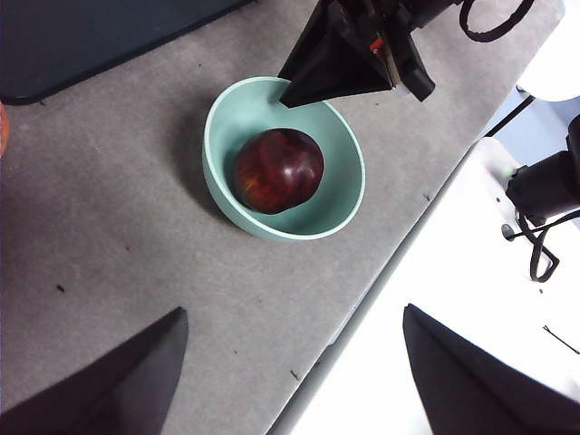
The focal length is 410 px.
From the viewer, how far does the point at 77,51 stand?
0.933 ft

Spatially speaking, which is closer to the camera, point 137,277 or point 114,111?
point 137,277

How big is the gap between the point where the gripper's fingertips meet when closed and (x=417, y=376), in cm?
3.6

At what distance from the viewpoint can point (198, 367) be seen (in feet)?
0.854

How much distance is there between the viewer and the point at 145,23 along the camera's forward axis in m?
0.316

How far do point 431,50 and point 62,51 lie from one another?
0.393m

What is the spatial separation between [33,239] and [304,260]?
0.179 metres

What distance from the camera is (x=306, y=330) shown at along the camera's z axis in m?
0.302

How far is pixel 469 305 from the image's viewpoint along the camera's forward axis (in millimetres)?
386

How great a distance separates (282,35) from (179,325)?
0.339 m

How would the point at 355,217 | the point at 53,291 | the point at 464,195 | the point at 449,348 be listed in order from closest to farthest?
1. the point at 449,348
2. the point at 53,291
3. the point at 355,217
4. the point at 464,195

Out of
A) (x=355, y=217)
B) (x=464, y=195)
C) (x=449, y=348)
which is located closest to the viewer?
(x=449, y=348)

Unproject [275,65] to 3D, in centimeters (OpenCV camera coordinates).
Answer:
(-1.9, -13.7, 37.2)

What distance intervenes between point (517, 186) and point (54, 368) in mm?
454

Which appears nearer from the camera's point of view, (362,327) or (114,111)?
(114,111)

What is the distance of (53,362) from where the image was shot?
0.226m

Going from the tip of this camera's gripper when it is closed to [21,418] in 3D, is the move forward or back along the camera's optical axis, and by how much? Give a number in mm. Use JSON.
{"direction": "back", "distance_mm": 53}

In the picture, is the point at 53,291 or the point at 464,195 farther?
the point at 464,195

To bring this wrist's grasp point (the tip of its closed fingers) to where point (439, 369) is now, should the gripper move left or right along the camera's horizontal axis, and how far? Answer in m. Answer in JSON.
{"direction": "right", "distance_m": 0.032}

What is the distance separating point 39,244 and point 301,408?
7.72 inches

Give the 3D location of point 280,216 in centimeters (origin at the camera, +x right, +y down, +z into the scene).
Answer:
(-1.3, -0.1, 31.3)

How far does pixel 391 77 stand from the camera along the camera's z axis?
26.3 centimetres

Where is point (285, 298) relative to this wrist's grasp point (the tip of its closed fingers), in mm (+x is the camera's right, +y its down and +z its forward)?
(-10, 30, 180)

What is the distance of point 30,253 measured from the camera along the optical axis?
238 mm

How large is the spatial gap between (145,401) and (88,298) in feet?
0.569

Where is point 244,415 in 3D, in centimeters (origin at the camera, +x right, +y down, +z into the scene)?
(-3.4, 12.6, 26.4)

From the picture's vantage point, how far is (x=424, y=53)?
0.483 metres
